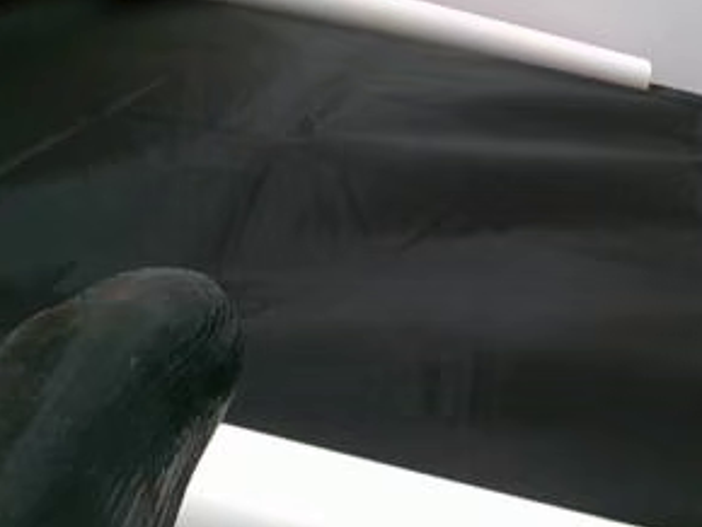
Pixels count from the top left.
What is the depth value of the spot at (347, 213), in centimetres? Approx. 35.8 centimetres
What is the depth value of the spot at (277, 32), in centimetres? Approx. 59.0 centimetres
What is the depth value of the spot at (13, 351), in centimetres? Approx. 7.7 centimetres
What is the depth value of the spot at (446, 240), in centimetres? Approx. 34.7 centimetres
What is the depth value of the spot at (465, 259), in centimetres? Approx. 33.3 centimetres
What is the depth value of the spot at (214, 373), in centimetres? Approx. 9.3 centimetres
